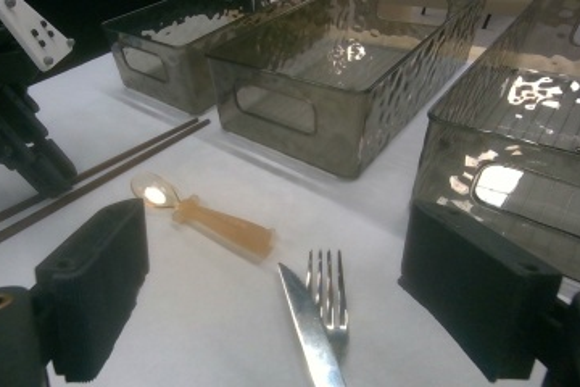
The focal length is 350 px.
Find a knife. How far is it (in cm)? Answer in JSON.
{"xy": [319, 358], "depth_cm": 17.8}
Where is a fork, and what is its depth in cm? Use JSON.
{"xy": [327, 292], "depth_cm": 20.9}
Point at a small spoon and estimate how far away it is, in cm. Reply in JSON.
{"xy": [248, 236], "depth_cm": 23.7}
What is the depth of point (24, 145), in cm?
26.6
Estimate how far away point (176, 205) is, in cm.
28.1
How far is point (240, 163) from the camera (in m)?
0.31
